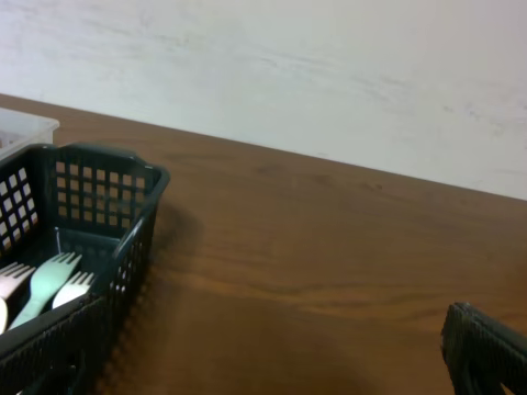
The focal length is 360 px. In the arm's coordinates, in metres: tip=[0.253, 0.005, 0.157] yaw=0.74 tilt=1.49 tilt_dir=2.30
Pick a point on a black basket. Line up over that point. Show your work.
Black basket: at (90, 209)
Going straight down, the gripper lands: below the picture
Offset right in the picture ≈ -0.159 m
Offset up in the picture ≈ 0.219 m
Picture right, in the arm's axes = (cos(yaw), sin(yaw)) = (cos(0.74), sin(0.74)) = (0.738, 0.674)
Picture up, in the arm's axes = (-sin(yaw), cos(yaw)) = (-0.674, 0.738)
Move = offset right × picture right + offset up × picture up = -0.159 × (0.738, 0.674) + 0.219 × (-0.674, 0.738) = (-0.265, 0.054) m
New position = tip + move = (0.253, 0.005) + (-0.265, 0.054) = (-0.012, 0.059) m
Length of the move = √((-0.265)² + 0.054²) = 0.270 m
Lined up to begin with (within 0.02 m)? 0.270 ≥ 0.02, so no
